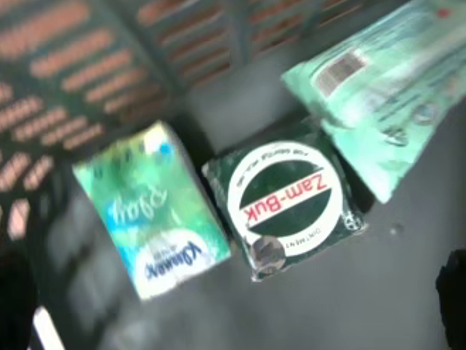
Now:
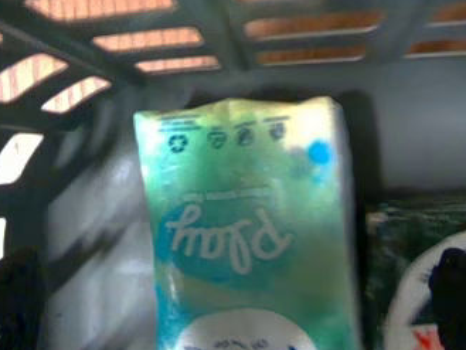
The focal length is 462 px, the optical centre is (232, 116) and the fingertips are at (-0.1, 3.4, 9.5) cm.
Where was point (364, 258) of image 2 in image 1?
[208, 188]
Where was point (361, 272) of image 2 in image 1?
[210, 195]
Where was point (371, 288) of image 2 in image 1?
[217, 200]
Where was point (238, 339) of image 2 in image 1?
[163, 249]
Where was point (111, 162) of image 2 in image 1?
[70, 205]
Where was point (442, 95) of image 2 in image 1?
[220, 97]
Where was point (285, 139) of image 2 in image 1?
[146, 149]
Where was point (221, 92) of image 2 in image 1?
[114, 142]
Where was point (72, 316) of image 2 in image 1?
[82, 298]
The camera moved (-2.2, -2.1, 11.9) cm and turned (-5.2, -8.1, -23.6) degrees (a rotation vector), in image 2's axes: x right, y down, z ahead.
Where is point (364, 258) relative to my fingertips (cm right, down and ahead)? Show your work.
Match in image 1: (208, 188)
Lens distortion: small
Without the rotation = (208, 188) rotated by (5.2, 8.1, 23.6) degrees = (253, 144)
Parallax in y = 144 - 258 = -114 px
Pixels from centre = 144 - 116 = 28 px
Depth = (focal length × move down - pixels from centre × move ahead) / parallax = (462 × (-2.1) - 28 × 11.9) / (-114) = (-970.2 - 333.2) / (-114) = -1303.4 / (-114) = 11.4 cm
Right of the camera = (x - centre x) × depth / focal length = (364 - 232) × 11.4 / 462 = 3.3 cm
Down from the camera = (y - centre y) × depth / focal length = (258 - 116) × 11.4 / 462 = 3.5 cm
From the fingertips = (right, down, depth) - fingertips = (3.3, 3.5, 11.4) - (-0.1, 3.4, 9.5) = (3.4, 0.1, 1.9) cm
Between the fingers? no
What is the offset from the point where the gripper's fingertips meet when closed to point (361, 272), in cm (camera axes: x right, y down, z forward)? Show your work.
Match in image 1: (210, 195)
Lens distortion: small
Without the rotation = (210, 195) rotated by (5.2, 8.1, 23.6) degrees = (253, 151)
Parallax in y = 151 - 272 = -121 px
Pixels from centre = 151 - 116 = 35 px
Depth = (focal length × move down - pixels from centre × move ahead) / parallax = (462 × (-2.1) - 35 × 11.9) / (-121) = (-970.2 - 416.5) / (-121) = -1386.7 / (-121) = 11.5 cm
Right of the camera = (x - centre x) × depth / focal length = (361 - 232) × 11.5 / 462 = 3.2 cm
Down from the camera = (y - centre y) × depth / focal length = (272 - 116) × 11.5 / 462 = 3.9 cm
From the fingertips = (right, down, depth) - fingertips = (3.2, 3.9, 11.5) - (-0.1, 3.4, 9.5) = (3.3, 0.5, 2.0) cm
Between the fingers? no
